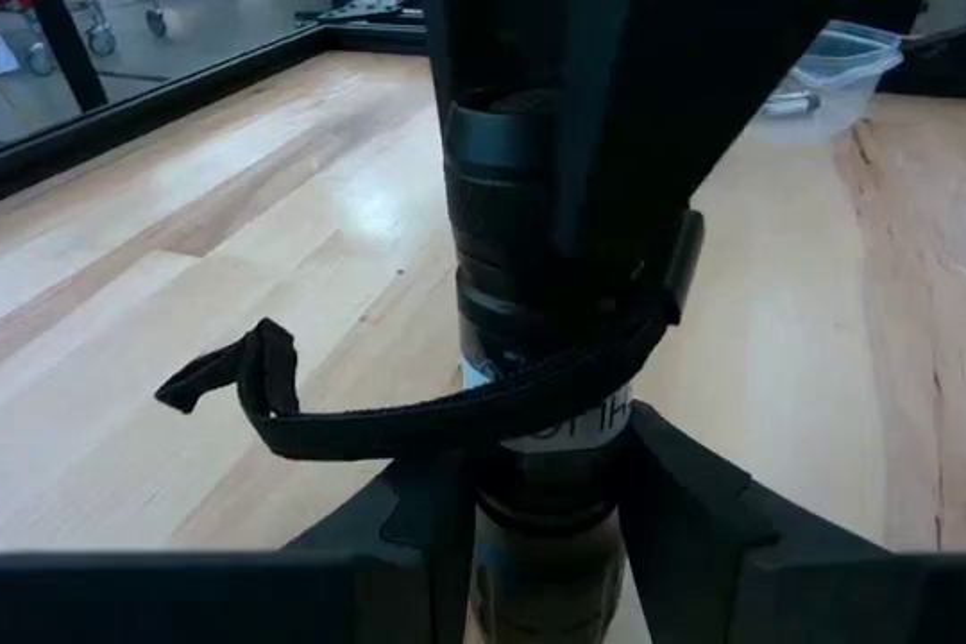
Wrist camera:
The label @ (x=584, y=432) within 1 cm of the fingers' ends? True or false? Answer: false
